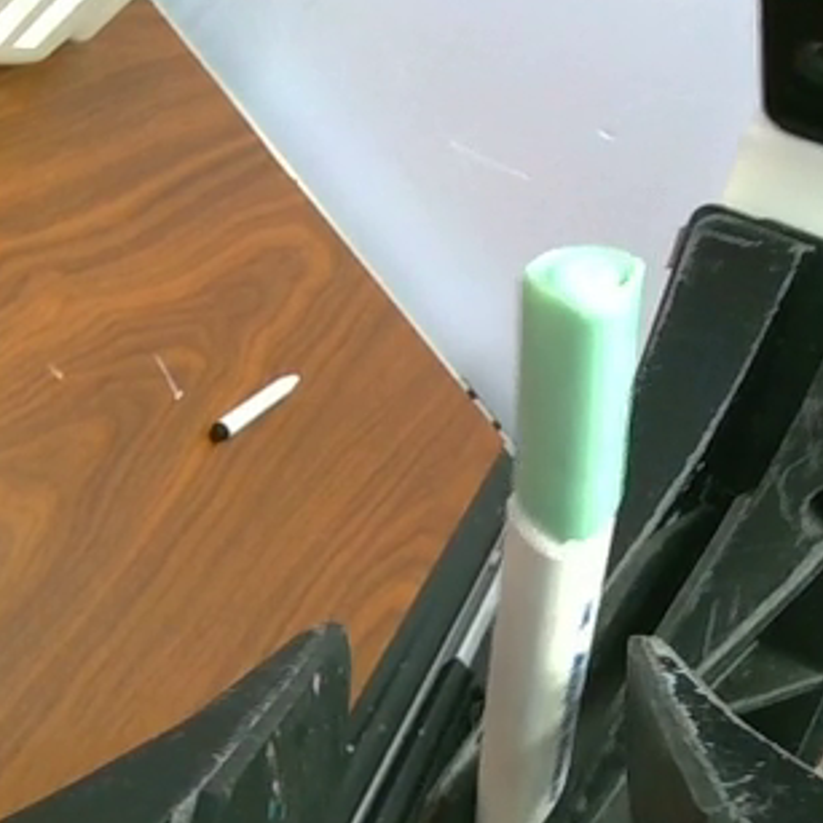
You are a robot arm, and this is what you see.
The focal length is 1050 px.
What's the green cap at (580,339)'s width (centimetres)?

1.2

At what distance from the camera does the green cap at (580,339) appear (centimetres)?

10.2

